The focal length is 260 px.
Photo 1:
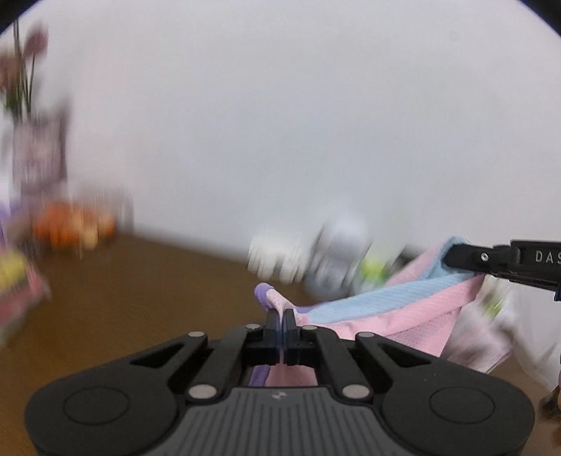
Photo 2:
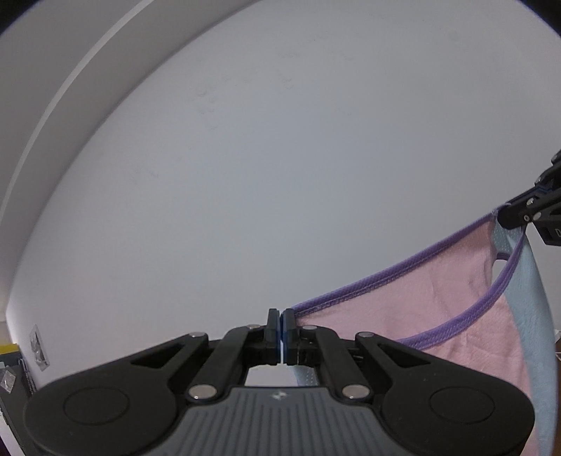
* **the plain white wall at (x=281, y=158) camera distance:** 72.3 centimeters.
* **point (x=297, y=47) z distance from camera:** 70.7 centimeters.
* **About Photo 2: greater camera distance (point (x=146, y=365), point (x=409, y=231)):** Point (x=409, y=231).
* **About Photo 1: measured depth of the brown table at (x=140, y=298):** 32.7 centimeters.
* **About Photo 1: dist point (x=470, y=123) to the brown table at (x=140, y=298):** 61.1 centimeters.
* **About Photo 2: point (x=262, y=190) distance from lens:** 73.8 centimeters.
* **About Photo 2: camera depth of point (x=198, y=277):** 80.0 centimeters.
